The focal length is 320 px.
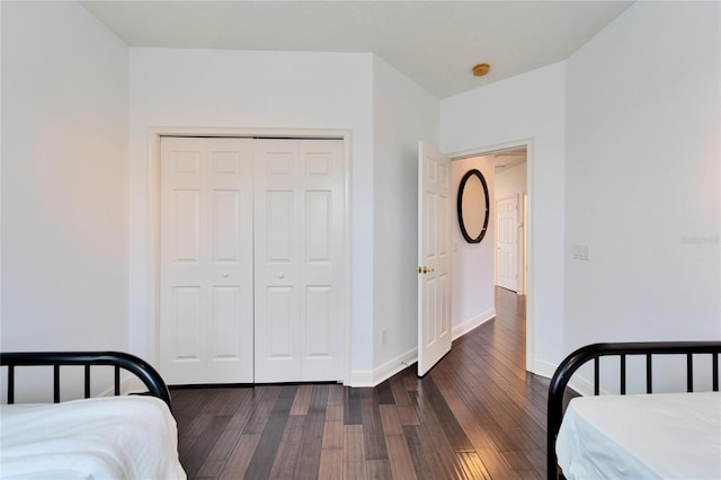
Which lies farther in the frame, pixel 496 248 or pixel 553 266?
pixel 496 248

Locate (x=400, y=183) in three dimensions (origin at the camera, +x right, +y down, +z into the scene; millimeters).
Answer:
(352, -501, 2820)

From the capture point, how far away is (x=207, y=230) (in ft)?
8.20

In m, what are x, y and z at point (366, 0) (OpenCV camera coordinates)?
(0.04, -1.46, 1.95)

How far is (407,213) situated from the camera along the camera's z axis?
291 cm

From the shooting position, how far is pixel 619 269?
7.06 ft

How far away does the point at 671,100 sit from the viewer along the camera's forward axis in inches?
70.9

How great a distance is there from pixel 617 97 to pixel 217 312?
325 centimetres

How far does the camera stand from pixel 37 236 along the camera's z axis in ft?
5.78

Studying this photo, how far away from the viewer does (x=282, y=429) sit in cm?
194

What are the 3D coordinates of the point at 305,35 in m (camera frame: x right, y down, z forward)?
(-0.39, -1.46, 2.29)

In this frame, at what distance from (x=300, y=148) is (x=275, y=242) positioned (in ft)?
2.54

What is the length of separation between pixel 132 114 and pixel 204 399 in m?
2.18

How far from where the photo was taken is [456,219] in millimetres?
3883

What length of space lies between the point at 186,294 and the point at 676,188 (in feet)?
10.7

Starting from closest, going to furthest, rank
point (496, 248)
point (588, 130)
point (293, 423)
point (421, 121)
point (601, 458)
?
1. point (601, 458)
2. point (293, 423)
3. point (588, 130)
4. point (421, 121)
5. point (496, 248)

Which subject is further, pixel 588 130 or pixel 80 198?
pixel 588 130

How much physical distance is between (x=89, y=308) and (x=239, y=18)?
2144mm

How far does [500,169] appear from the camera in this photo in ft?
22.2

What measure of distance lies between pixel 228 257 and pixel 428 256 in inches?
64.7

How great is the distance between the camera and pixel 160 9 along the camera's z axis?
204 cm

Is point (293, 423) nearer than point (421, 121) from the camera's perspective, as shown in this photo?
Yes

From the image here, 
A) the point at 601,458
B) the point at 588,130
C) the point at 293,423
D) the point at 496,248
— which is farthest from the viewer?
the point at 496,248
